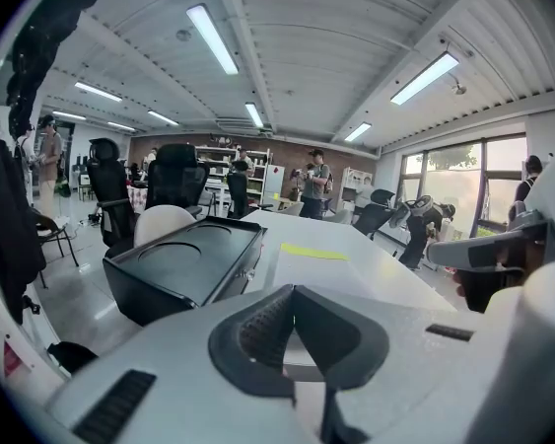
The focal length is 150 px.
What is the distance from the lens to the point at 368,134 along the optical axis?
3.414 m

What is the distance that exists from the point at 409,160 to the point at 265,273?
205.55 inches

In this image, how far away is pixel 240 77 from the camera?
202.3cm

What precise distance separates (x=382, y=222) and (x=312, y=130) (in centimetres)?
369.7

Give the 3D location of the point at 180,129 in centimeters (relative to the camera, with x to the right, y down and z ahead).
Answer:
(-344.8, -314.8, 421.5)

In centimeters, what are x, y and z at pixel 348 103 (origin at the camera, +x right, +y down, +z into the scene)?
(139.3, -239.4, 226.8)

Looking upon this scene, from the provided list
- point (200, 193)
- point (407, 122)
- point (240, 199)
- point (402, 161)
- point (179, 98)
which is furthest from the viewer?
point (402, 161)

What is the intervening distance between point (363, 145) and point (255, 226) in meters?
5.382

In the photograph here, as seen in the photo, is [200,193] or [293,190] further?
[293,190]

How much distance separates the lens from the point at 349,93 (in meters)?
1.960

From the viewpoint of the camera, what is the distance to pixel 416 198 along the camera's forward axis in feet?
9.728

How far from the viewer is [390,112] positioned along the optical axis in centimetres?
209.3

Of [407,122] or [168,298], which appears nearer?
[168,298]

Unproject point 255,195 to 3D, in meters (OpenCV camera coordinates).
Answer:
(-0.669, -0.798, 4.497)

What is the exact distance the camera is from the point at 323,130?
3.757 metres

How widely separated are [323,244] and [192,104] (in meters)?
4.397

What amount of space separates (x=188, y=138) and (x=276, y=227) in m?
5.642

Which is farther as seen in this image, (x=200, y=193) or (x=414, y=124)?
(x=414, y=124)

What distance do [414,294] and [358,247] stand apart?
0.895 ft

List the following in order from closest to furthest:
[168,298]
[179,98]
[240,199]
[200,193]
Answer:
1. [168,298]
2. [200,193]
3. [240,199]
4. [179,98]

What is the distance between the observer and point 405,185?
3424mm

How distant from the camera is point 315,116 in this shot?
125.28 inches

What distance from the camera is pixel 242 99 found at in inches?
110.27
